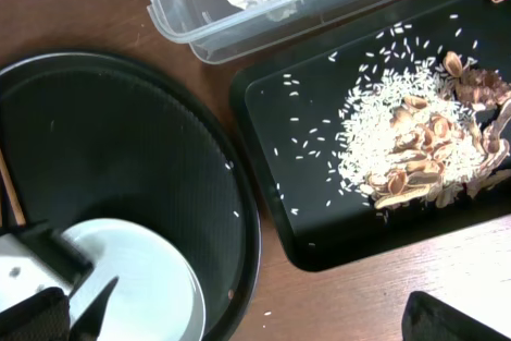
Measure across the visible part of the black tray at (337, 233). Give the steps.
Actual span ≈ 19.9 cm
Edge pixels: (371, 14), (440, 234)
Span in pixels = √((440 − 371)² + (234 − 14)²) = 231 px
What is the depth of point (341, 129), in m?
0.321
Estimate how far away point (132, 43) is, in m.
0.338
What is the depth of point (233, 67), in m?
0.327
